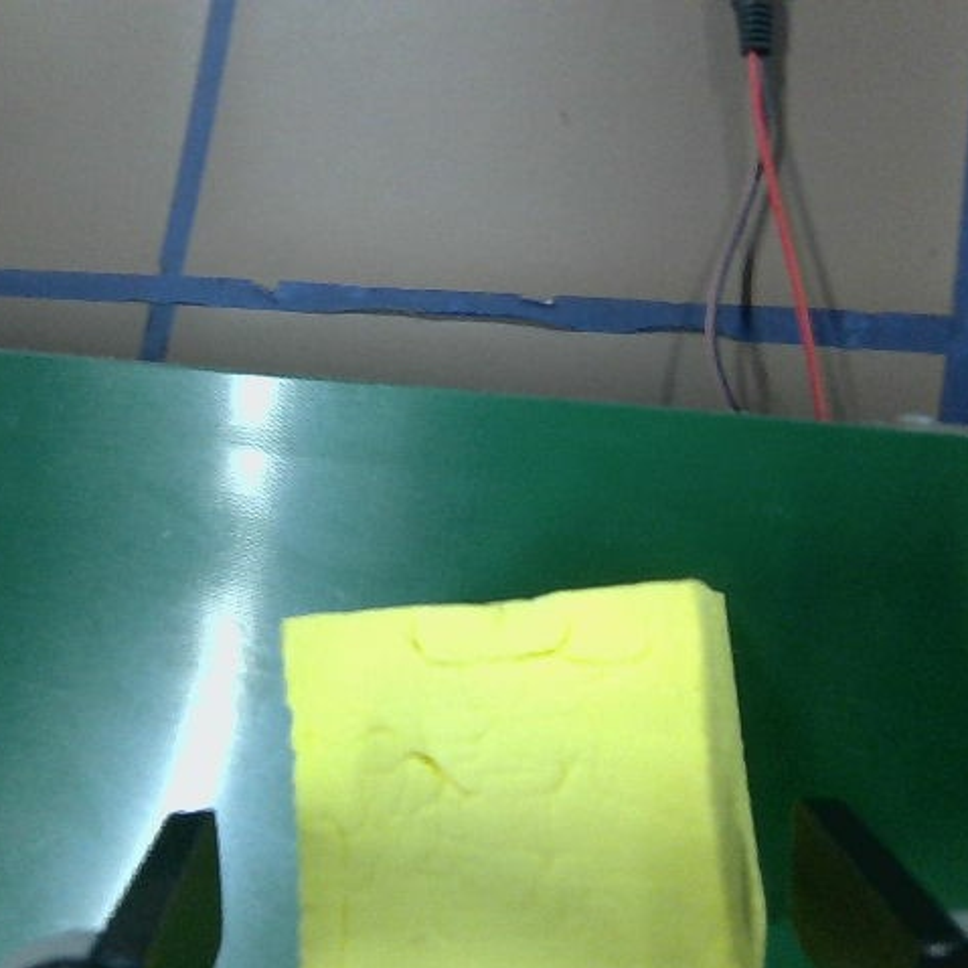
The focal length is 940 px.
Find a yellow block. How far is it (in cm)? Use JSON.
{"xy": [517, 780], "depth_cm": 13.9}
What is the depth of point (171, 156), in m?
0.316
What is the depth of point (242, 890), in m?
0.135
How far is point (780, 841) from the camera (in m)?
0.134
